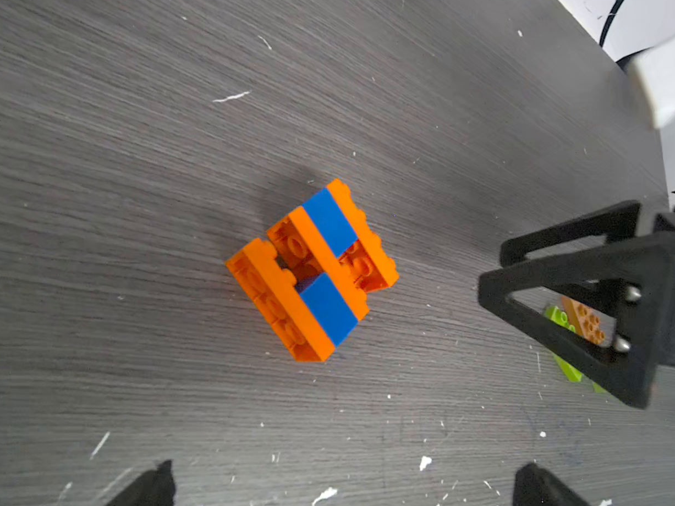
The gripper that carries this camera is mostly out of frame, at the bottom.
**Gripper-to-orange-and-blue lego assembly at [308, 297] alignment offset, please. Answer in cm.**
1.3 cm to the left, then 0.1 cm up

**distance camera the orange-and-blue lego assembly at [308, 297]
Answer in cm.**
approximately 18.1 cm

